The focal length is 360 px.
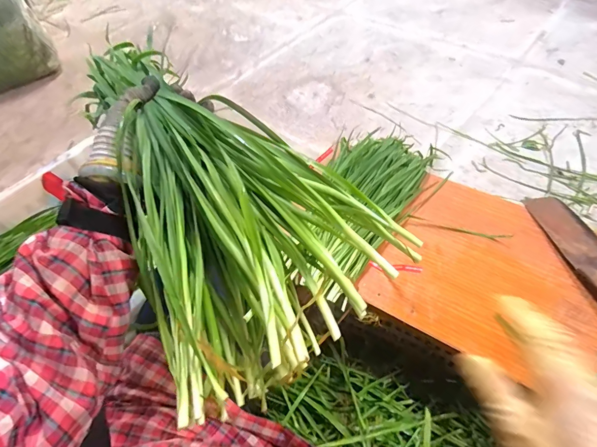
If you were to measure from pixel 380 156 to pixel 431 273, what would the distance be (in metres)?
0.301

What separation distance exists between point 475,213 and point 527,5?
1.969 meters

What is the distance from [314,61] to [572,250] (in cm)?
140.6

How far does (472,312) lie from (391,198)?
0.272 m

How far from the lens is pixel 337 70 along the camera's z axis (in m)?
1.664

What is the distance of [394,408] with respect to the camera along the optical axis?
0.666 meters

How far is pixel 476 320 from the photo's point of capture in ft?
1.960

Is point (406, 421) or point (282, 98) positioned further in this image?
point (282, 98)

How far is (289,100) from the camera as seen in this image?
1.554 metres

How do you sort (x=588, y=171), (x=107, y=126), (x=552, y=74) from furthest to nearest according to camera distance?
(x=552, y=74) > (x=588, y=171) > (x=107, y=126)

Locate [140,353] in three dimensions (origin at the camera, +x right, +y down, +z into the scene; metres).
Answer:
(-0.208, 0.171, 0.469)

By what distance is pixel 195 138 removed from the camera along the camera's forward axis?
362mm

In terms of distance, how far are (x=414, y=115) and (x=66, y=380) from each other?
1445mm

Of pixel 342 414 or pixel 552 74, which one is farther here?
pixel 552 74

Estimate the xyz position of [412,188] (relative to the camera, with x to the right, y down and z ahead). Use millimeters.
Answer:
(248, -76, 780)

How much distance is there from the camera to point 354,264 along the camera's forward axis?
0.672 meters

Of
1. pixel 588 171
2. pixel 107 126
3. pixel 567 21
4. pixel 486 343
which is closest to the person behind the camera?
pixel 107 126

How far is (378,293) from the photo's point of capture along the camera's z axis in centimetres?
64.6

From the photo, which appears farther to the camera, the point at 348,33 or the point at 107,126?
the point at 348,33

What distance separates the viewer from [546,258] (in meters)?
0.663

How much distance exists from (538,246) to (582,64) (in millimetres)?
1481

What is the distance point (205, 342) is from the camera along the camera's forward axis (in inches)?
11.03

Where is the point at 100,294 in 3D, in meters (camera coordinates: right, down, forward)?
(-0.176, 0.063, 0.317)
